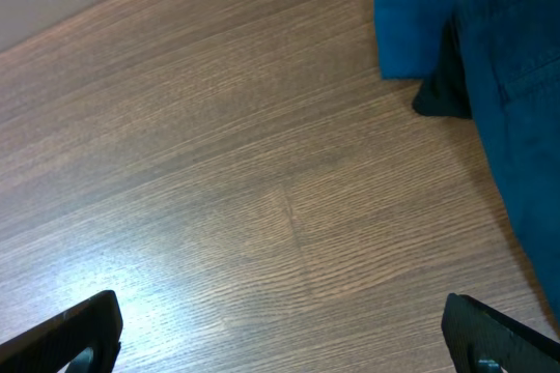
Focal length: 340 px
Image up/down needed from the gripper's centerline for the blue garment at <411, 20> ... up
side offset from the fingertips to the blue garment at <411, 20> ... right by 0.100 m
